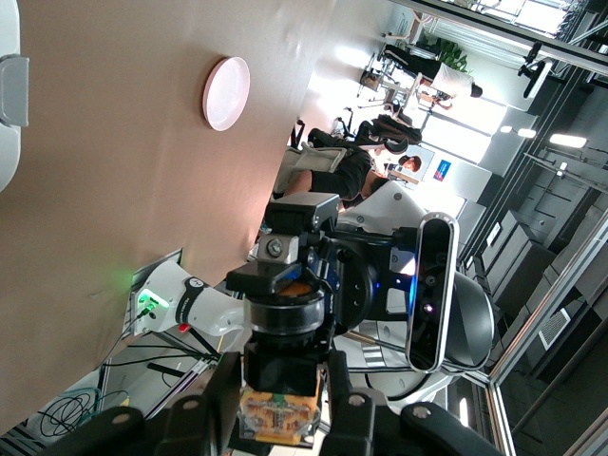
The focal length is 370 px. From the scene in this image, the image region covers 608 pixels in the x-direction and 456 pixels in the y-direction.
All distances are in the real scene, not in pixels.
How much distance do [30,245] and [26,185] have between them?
0.366 feet

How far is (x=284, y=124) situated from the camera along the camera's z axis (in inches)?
55.35

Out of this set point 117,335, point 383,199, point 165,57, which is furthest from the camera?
point 117,335

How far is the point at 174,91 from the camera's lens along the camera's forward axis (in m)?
0.760

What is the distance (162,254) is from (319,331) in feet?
3.006

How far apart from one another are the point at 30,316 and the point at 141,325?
365 mm

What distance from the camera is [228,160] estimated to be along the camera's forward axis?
110.8 centimetres

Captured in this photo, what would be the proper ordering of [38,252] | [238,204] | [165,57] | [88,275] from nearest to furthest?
1. [38,252]
2. [165,57]
3. [88,275]
4. [238,204]

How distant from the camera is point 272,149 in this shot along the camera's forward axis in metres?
1.402

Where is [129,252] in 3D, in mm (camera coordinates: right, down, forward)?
(-414, 47, 857)

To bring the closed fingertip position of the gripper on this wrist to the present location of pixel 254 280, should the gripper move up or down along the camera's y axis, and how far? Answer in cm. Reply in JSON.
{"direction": "up", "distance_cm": 4.2}

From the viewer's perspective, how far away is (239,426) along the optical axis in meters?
0.153

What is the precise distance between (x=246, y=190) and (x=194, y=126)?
0.482 m

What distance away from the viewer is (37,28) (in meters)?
0.469

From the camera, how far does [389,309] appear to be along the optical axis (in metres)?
0.237

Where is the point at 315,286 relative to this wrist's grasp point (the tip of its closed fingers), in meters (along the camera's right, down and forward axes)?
(0.015, -0.037, 0.010)

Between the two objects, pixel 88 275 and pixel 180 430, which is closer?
pixel 180 430

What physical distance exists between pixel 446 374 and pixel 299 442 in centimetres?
42.3

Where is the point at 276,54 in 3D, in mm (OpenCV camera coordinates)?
(-90, -533, 1099)

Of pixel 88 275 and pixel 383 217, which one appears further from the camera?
pixel 88 275

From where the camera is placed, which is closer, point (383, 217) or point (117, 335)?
point (383, 217)

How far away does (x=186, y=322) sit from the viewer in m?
0.973

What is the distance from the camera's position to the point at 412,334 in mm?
219

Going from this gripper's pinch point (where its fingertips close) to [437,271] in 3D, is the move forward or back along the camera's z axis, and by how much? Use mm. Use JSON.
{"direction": "forward", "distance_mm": 42}

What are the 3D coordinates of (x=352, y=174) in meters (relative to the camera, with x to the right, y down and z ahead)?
(0.281, -0.353, 2.252)

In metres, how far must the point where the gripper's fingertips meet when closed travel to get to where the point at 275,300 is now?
0.034

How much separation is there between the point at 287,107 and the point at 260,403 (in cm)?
132.2
